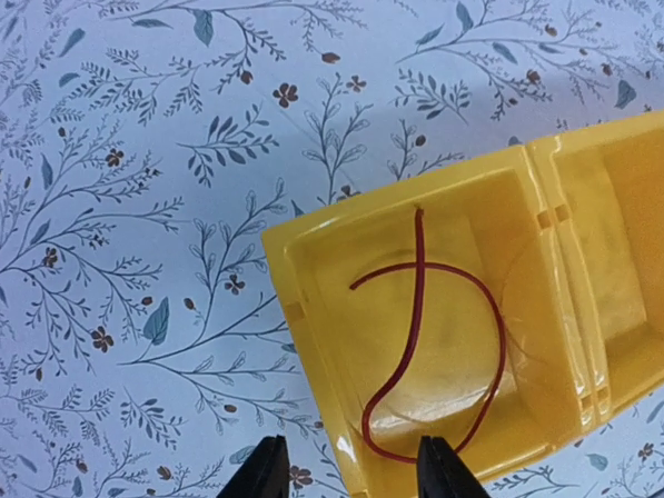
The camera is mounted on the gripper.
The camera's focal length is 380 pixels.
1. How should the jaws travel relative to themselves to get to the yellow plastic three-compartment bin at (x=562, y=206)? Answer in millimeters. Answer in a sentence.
The yellow plastic three-compartment bin at (x=562, y=206) is 91 millimetres to the right, 46 millimetres up and 81 millimetres forward.
